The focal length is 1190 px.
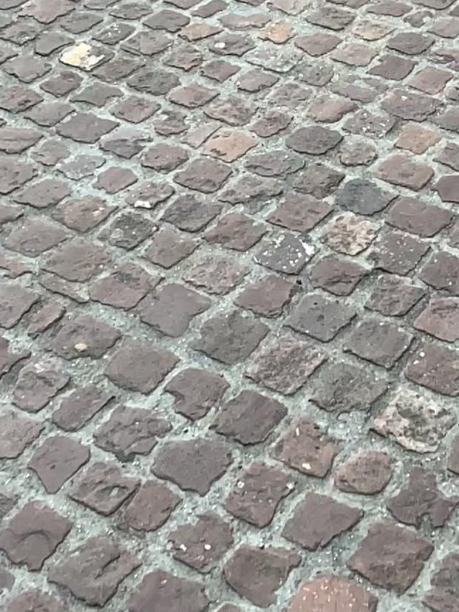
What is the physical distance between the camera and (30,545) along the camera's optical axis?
1681 millimetres

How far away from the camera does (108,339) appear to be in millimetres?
1980

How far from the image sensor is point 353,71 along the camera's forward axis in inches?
101

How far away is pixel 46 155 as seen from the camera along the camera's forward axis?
2396 mm

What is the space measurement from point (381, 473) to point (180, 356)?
1.30 feet

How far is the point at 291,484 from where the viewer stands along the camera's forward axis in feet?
5.65

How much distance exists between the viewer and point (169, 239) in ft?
7.11

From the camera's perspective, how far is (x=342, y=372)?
1878 mm

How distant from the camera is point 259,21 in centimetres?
275

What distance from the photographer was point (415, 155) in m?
2.31

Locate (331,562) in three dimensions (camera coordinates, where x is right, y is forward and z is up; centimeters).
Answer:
(14, 162, -34)

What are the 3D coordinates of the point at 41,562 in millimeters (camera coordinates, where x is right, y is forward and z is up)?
(-250, 1659, -340)

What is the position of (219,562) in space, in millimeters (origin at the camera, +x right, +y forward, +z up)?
(-11, 1635, -340)
